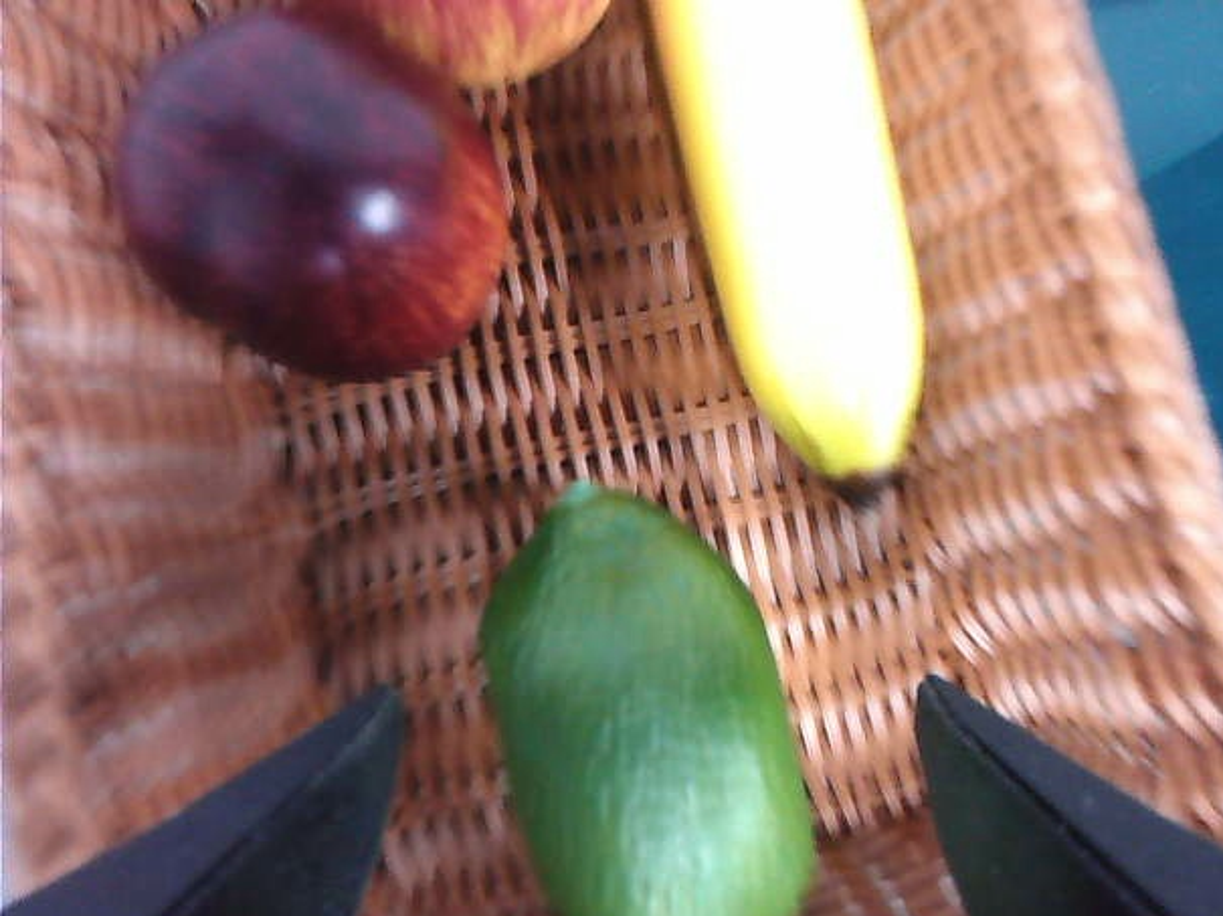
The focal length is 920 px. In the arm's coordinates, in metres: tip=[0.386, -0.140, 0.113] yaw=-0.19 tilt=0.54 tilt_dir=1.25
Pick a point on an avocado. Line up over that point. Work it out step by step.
Avocado: at (645, 737)
Going straight down, the gripper lands at: (657, 698)
Offset right in the image ≈ -0.002 m
Offset up in the image ≈ -0.005 m
Image right, in the arm's axes = (cos(yaw), sin(yaw)) = (cos(-0.19), sin(-0.19)) = (0.982, -0.189)
Image up, in the arm's axes = (-sin(yaw), cos(yaw)) = (0.189, 0.982)
Move = offset right × image right + offset up × image up = -0.002 × (0.982, -0.189) + (-0.005) × (0.189, 0.982) = (-0.003, -0.005) m
New position = tip + move = (0.386, -0.140) + (-0.003, -0.005) = (0.383, -0.145) m
Length of the move = √((-0.003)² + (-0.005)²) = 0.006 m
Lined up before moving (within 0.02 m)? 0.006 < 0.02, so yes
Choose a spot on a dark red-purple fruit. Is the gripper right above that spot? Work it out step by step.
Dark red-purple fruit: at (310, 193)
Going straight down, the gripper lands at: (657, 698)
Offset right in the image ≈ -0.056 m
Offset up in the image ≈ 0.080 m
Image right, in the arm's axes = (cos(yaw), sin(yaw)) = (cos(-0.19), sin(-0.19)) = (0.982, -0.189)
Image up, in the arm's axes = (-sin(yaw), cos(yaw)) = (0.189, 0.982)
Move = offset right × image right + offset up × image up = -0.056 × (0.982, -0.189) + 0.080 × (0.189, 0.982) = (-0.040, 0.089) m
New position = tip + move = (0.386, -0.140) + (-0.040, 0.089) = (0.346, -0.051) m
Length of the move = √((-0.040)² + 0.089²) = 0.098 m
Lined up (within 0.02 m)? 0.098 ≥ 0.02, so no
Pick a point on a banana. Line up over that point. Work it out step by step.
Banana: at (795, 225)
Going straight down, the gripper lands at: (657, 698)
Offset right in the image ≈ 0.028 m
Offset up in the image ≈ 0.089 m
Image right, in the arm's axes = (cos(yaw), sin(yaw)) = (cos(-0.19), sin(-0.19)) = (0.982, -0.189)
Image up, in the arm's axes = (-sin(yaw), cos(yaw)) = (0.189, 0.982)
Move = offset right × image right + offset up × image up = 0.028 × (0.982, -0.189) + 0.089 × (0.189, 0.982) = (0.044, 0.082) m
New position = tip + move = (0.386, -0.140) + (0.044, 0.082) = (0.430, -0.058) m
Length of the move = √(0.044² + 0.082²) = 0.093 m
Lined up before moving (within 0.02 m)? 0.093 ≥ 0.02, so no
